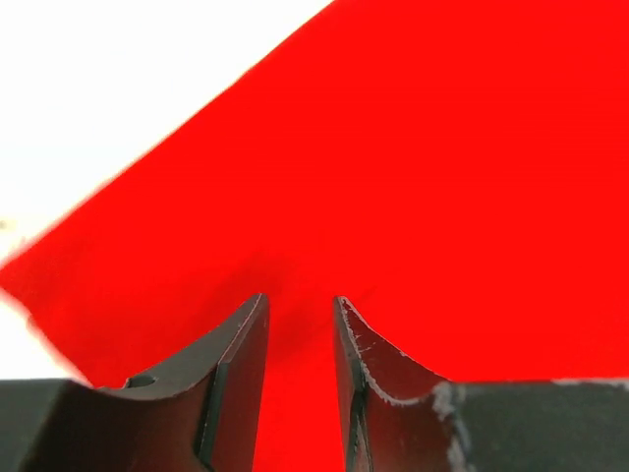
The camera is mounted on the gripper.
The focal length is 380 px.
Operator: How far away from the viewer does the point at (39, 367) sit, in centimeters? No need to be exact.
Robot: approximately 20cm
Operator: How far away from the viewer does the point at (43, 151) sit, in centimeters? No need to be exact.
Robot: approximately 19cm
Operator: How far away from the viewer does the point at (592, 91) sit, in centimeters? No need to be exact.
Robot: approximately 19cm
